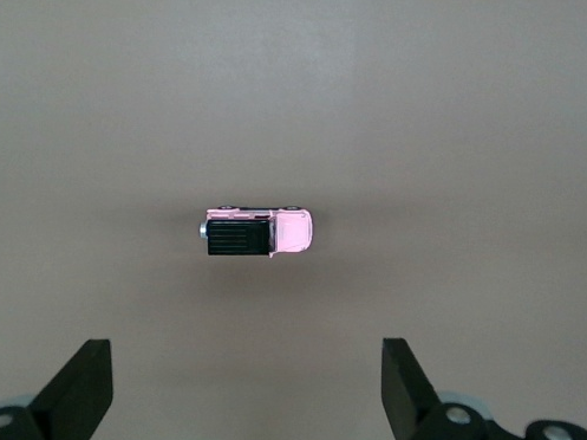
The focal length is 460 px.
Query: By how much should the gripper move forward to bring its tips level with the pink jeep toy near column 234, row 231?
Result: around 0.350 meters
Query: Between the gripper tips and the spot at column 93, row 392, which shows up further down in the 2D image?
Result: the spot at column 93, row 392
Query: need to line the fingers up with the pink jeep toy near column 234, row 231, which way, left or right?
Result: left
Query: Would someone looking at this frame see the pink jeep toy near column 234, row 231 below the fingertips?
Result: no
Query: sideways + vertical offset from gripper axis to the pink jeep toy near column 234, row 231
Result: left by 0.038 meters; down by 0.033 meters
